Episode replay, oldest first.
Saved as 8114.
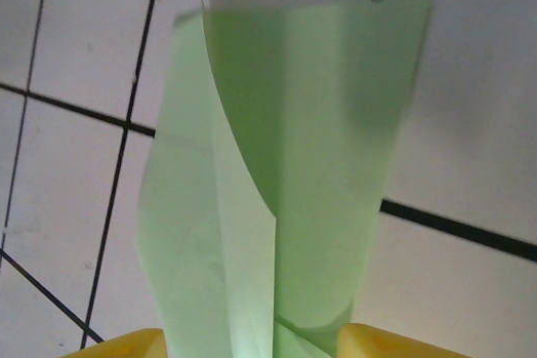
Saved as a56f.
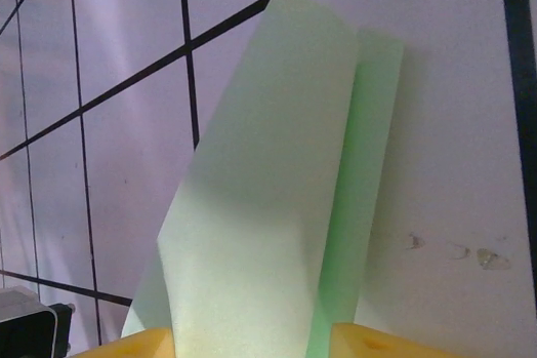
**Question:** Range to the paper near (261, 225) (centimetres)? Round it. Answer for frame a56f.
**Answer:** Depth: 9 cm.

